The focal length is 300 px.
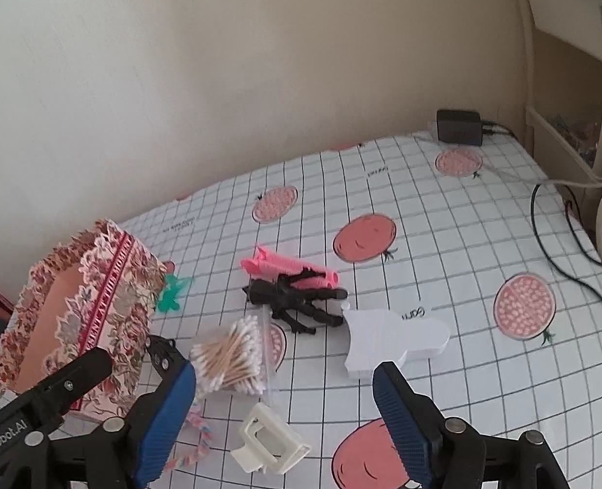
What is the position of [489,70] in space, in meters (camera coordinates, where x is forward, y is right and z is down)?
(0.333, 0.289, -0.275)

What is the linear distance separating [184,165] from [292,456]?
0.542 m

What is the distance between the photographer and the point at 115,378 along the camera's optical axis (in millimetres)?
257

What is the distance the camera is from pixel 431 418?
70 millimetres

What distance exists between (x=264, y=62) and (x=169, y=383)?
468 mm

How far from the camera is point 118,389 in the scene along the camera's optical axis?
0.841ft

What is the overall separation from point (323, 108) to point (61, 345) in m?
0.485

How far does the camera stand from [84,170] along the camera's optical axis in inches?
20.88

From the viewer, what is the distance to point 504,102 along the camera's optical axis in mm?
360

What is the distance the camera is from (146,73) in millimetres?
422

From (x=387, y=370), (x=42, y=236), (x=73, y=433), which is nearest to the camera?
(x=387, y=370)

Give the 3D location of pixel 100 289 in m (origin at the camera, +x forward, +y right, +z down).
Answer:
(0.268, -0.215, 0.042)

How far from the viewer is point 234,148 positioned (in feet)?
1.768

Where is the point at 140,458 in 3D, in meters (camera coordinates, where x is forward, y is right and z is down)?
(0.054, -0.041, 0.054)

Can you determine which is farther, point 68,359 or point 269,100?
point 269,100

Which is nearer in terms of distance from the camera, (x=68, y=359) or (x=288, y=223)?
(x=68, y=359)

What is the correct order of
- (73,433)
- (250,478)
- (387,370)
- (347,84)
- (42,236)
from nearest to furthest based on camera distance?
(387,370) → (250,478) → (73,433) → (347,84) → (42,236)

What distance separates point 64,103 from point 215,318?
53.6 centimetres

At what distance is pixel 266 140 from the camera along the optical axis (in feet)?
1.709

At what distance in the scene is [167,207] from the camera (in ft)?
1.737

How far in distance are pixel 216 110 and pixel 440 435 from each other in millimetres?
547

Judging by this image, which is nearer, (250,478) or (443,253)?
(250,478)

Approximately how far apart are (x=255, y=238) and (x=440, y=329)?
0.246m
